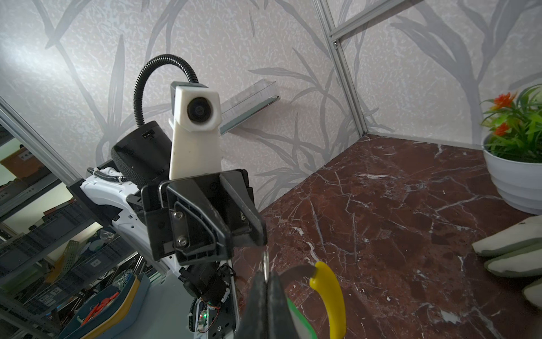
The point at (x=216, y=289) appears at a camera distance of 496mm.
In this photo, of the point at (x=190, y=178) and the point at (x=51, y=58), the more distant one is the point at (x=51, y=58).
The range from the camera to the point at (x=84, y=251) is 1817mm.
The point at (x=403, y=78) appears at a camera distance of 591mm.
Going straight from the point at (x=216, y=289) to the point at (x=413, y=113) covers 779mm.
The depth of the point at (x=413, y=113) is 624mm.
